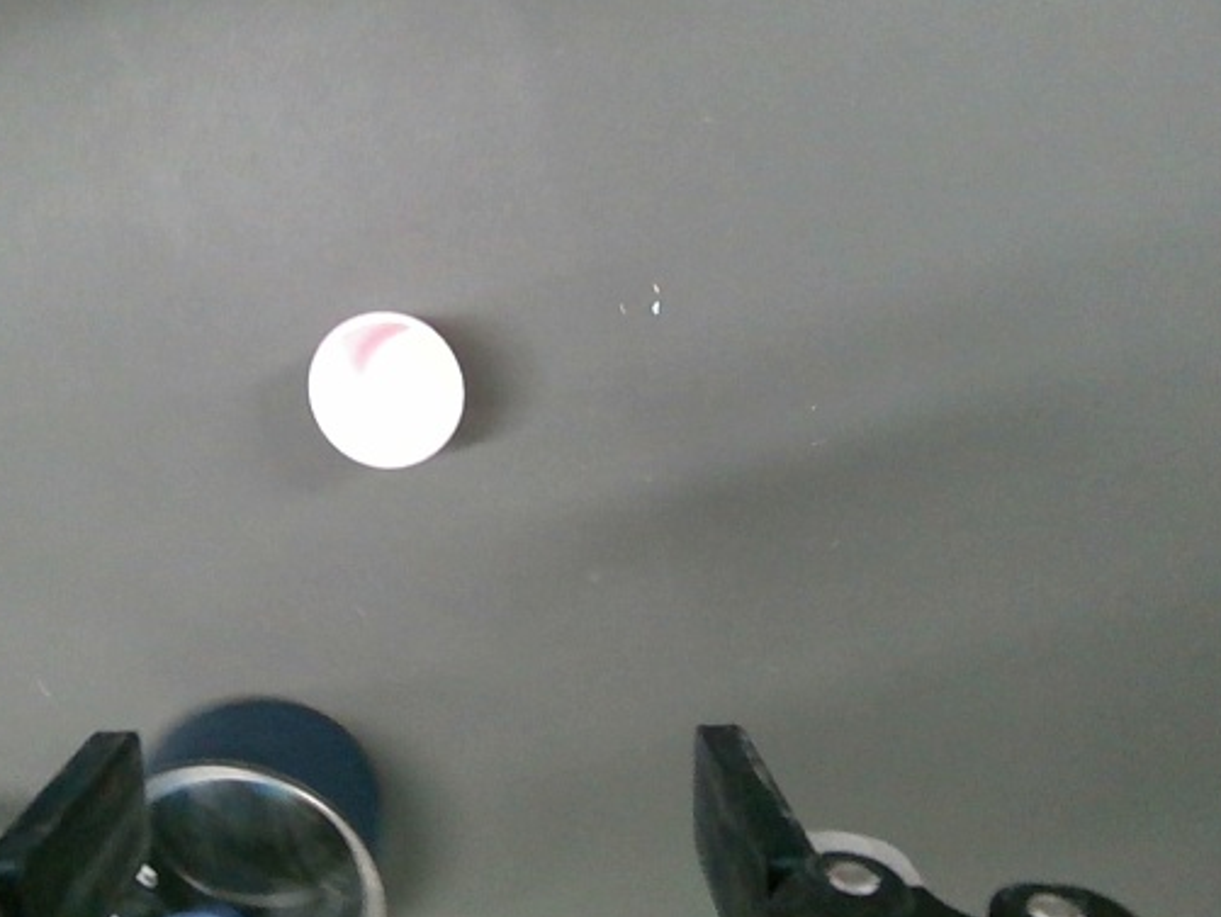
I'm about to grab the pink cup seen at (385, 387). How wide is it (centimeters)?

Around 7.9 centimeters.

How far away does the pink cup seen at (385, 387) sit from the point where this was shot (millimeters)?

Around 490 millimeters.

